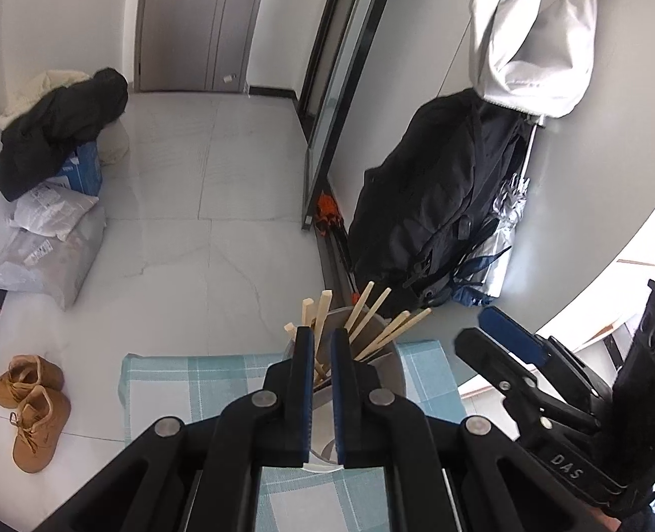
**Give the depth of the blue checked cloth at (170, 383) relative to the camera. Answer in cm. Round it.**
31cm from the camera.

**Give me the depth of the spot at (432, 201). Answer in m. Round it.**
Roughly 0.42m from the viewpoint.

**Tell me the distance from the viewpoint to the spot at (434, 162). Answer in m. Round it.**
The spot at (434, 162) sits about 0.45m away.

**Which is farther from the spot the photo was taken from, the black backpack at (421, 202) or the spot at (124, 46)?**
The spot at (124, 46) sits farther back.

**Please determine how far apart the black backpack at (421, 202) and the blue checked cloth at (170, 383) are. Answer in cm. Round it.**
roughly 41cm

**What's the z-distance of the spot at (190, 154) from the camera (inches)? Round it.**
About 52in from the camera.

